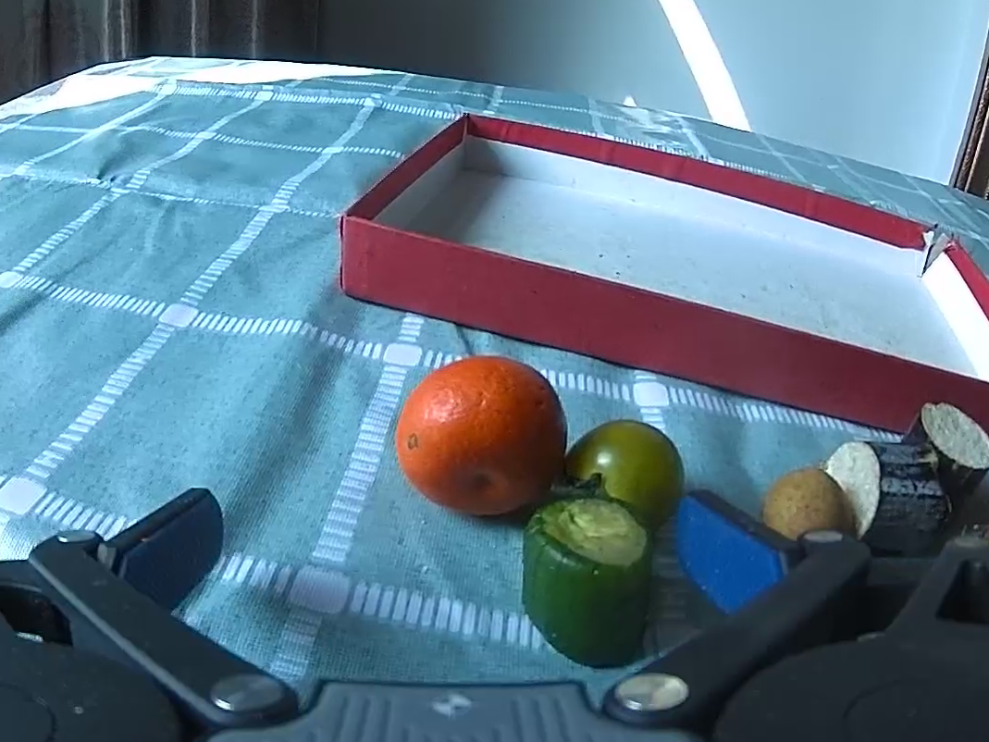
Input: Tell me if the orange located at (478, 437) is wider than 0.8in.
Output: yep
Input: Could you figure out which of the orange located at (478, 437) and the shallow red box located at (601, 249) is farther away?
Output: Farther: the shallow red box
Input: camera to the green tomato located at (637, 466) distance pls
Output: The depth is 16.9cm.
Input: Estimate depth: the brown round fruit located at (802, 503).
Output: Estimated at 16.6cm.
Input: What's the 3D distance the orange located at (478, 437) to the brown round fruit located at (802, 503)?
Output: Around 9.2cm.
